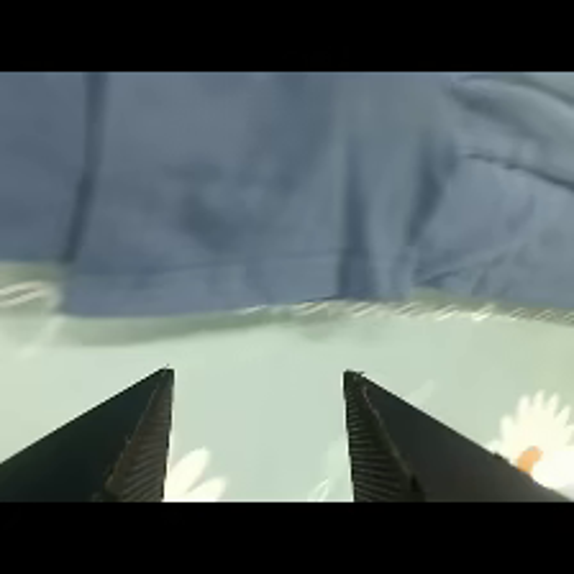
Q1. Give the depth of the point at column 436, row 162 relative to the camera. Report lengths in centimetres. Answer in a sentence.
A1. The point at column 436, row 162 has a depth from the camera of 34.2 cm.

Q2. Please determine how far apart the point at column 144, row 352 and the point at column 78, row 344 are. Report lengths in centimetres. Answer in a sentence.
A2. The distance of the point at column 144, row 352 from the point at column 78, row 344 is about 2.9 cm.

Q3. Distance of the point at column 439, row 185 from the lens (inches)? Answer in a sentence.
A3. Seen from the camera, the point at column 439, row 185 lies at a depth of 13.6 in.

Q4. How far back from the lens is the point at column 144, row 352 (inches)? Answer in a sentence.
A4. The point at column 144, row 352 sits 10.3 in from the camera.

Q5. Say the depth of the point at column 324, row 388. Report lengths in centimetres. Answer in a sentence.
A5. The camera is separated from the point at column 324, row 388 by 32.2 cm.

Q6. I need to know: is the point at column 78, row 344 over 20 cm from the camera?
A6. Yes

